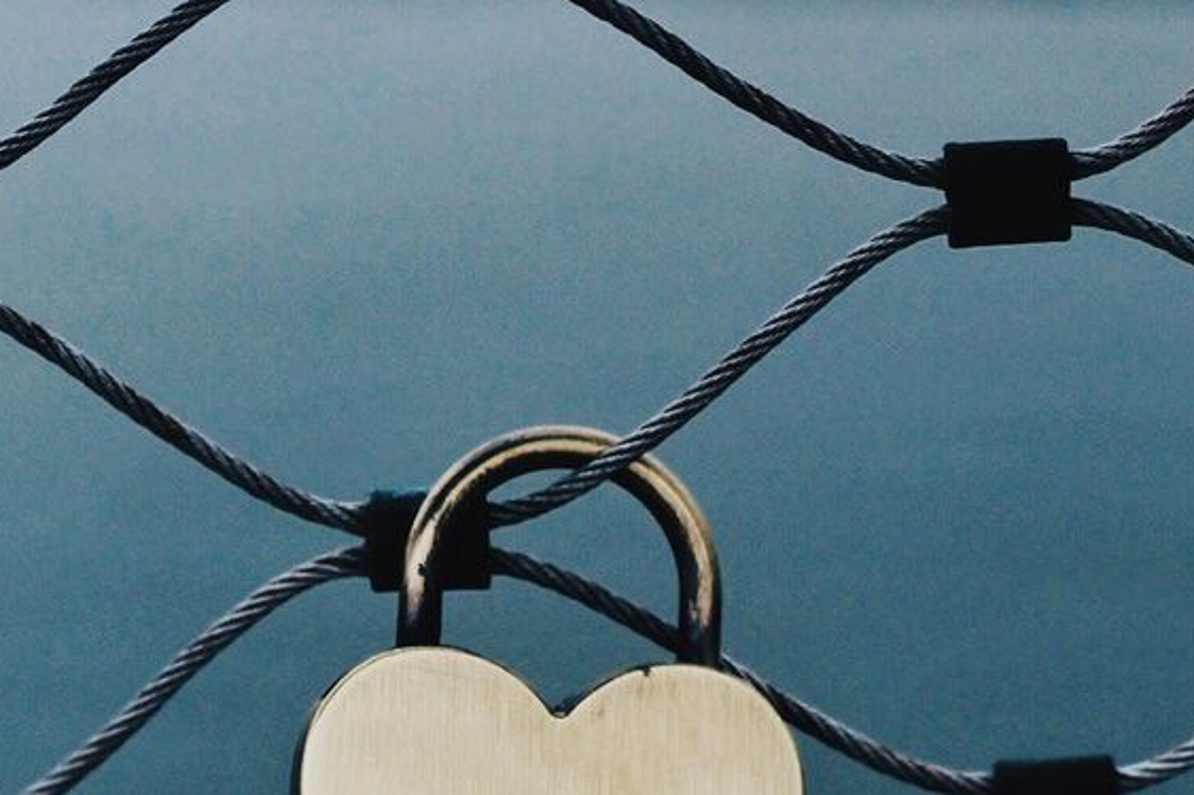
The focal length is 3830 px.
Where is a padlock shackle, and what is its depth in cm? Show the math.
Pixel: (560, 456)
Endpoints: (416, 516), (715, 539)
Apparent span = sqrt((715 - 416)**2 + (539 - 516)**2) = 300 px
Physical span ~ 2.7 cm
Distance = focal length * physical span / apparent span = 3830 * 2.7 / 300 = 34.5 cm
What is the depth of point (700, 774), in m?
0.34
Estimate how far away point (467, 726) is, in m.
0.33
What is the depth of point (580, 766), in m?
0.33
